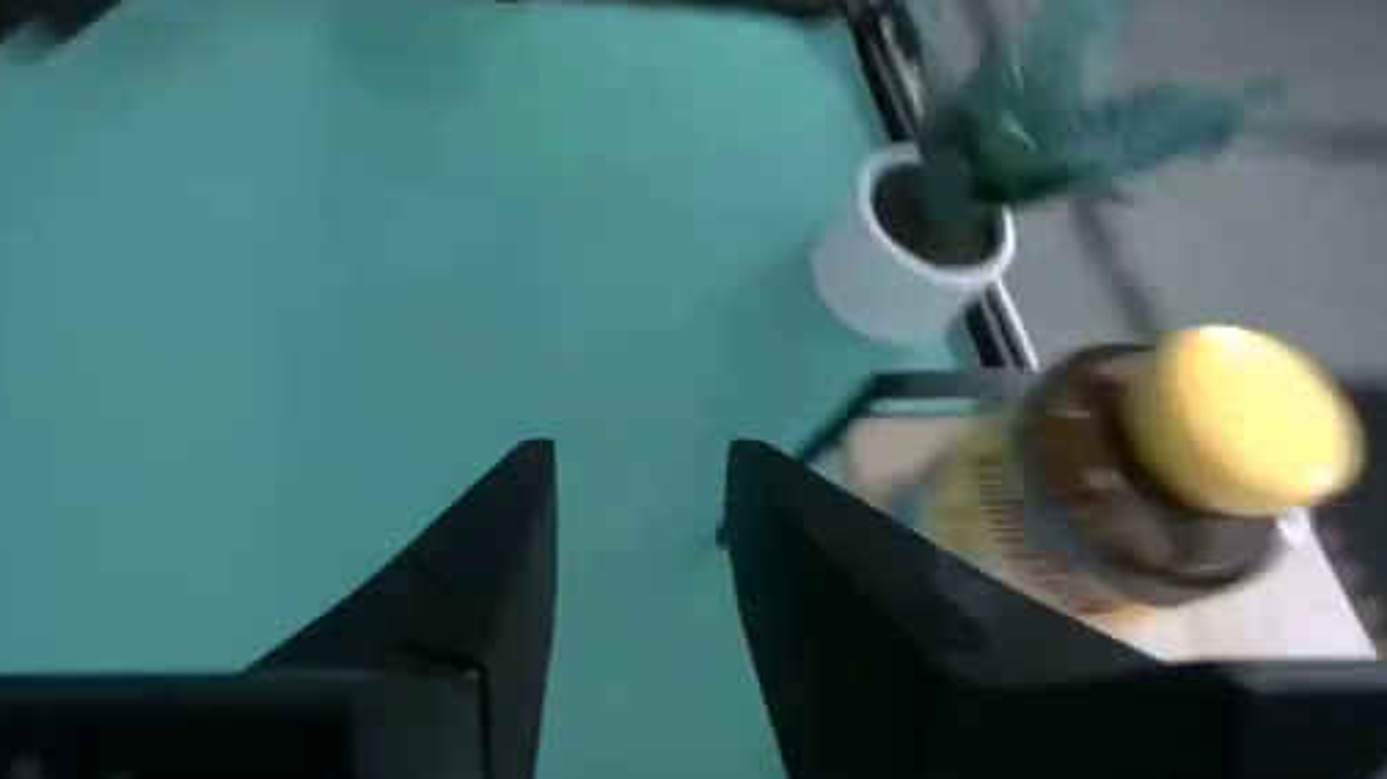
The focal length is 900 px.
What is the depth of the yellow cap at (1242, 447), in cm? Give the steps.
Real span: about 4.4 cm
Edge pixels: (1242, 328), (1242, 516)
Span in the image = 516 - 328 = 188 px
Depth = focal length * real span / span in the image = 900 * 4.4 / 188 = 21.1 cm
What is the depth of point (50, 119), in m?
0.538
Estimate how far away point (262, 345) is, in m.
0.488
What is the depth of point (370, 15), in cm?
62.4
